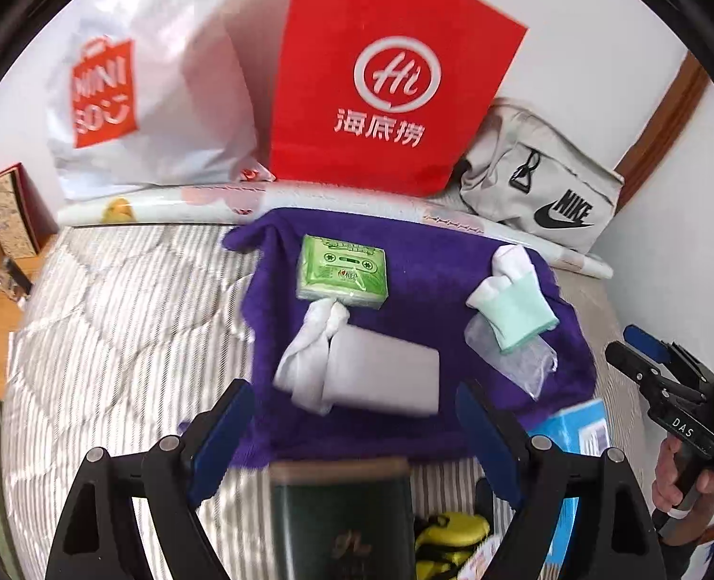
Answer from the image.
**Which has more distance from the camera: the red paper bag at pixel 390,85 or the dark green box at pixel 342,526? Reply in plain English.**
It would be the red paper bag.

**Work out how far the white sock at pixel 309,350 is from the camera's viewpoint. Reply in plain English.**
Maybe 7.8 inches.

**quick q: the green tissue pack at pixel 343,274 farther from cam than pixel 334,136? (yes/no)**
No.

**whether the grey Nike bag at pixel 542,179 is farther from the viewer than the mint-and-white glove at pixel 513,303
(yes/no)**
Yes.

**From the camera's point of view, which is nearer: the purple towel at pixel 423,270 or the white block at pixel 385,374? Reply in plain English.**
The white block is closest.

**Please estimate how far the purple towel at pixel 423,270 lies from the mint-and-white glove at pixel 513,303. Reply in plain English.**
~4.0 inches

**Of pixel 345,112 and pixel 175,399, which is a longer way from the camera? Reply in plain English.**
Pixel 345,112.

